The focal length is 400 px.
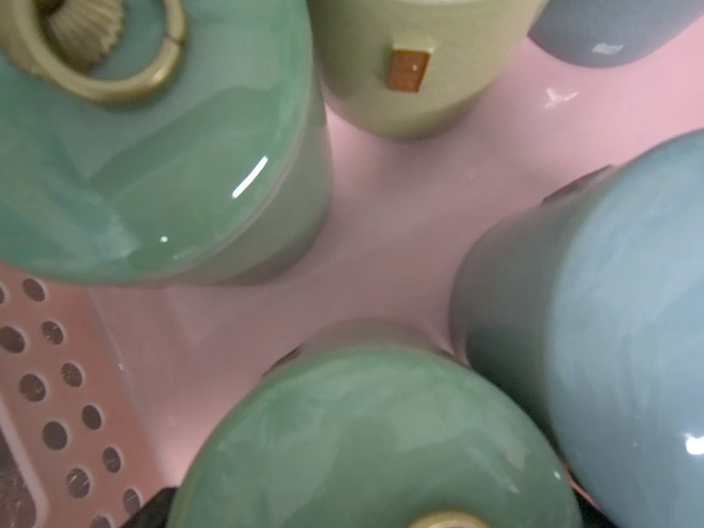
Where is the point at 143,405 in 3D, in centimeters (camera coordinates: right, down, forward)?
(-8.0, 5.1, 15.6)

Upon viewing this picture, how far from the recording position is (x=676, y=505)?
0.065 metres

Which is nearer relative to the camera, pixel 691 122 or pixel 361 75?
pixel 361 75

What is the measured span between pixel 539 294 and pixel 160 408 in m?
0.144

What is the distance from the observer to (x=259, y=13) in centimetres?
7.1

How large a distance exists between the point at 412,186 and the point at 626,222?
0.094 meters

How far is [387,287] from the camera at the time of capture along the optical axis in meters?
0.157

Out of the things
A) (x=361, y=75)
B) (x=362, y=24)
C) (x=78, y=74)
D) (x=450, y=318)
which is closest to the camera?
(x=78, y=74)

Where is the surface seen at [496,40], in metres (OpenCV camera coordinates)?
(0.036, -0.052, 0.100)

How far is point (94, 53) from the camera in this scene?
0.065 metres

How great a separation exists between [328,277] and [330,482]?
9.6 cm

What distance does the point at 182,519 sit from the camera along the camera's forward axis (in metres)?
0.069

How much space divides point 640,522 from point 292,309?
11.9 centimetres

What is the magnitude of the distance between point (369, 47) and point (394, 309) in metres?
0.088

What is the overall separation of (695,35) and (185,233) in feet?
0.669

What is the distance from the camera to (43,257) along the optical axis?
0.239 ft

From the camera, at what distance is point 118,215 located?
7.0 centimetres

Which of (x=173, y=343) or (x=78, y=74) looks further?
(x=173, y=343)

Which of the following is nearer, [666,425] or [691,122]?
[666,425]

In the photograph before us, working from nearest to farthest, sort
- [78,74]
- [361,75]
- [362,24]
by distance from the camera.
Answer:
[78,74] → [362,24] → [361,75]

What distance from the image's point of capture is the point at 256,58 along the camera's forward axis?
71mm

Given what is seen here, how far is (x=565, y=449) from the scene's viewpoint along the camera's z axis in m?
0.072

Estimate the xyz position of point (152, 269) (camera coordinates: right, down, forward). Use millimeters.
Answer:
(-37, 1, 75)
